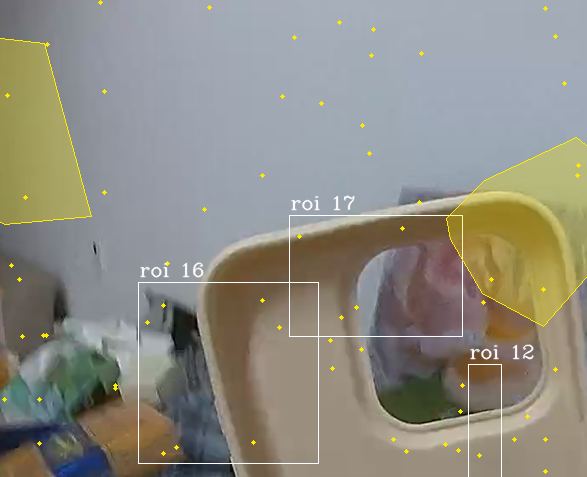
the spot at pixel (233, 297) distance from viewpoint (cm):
10.2
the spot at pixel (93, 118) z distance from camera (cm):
112.4
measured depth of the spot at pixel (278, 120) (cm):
65.2
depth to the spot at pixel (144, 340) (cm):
69.2
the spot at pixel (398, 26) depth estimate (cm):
50.8
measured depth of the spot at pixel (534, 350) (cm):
35.7
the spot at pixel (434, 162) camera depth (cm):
48.9
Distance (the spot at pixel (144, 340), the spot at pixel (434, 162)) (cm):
44.5
